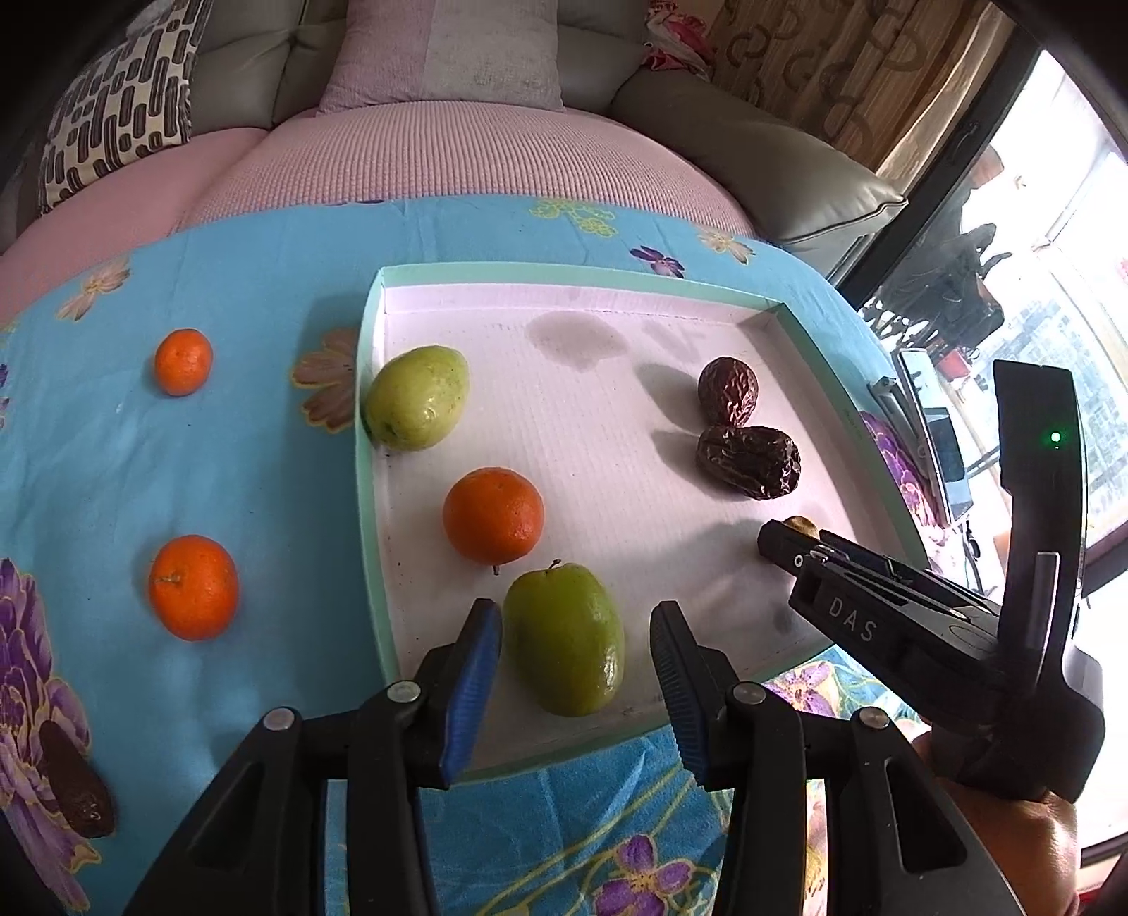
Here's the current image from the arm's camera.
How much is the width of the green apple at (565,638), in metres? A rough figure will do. 0.04 m
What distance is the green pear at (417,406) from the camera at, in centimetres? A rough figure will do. 15 cm
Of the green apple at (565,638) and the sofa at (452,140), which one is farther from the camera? the sofa
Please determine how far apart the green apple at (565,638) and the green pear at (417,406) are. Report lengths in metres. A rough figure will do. 0.09 m
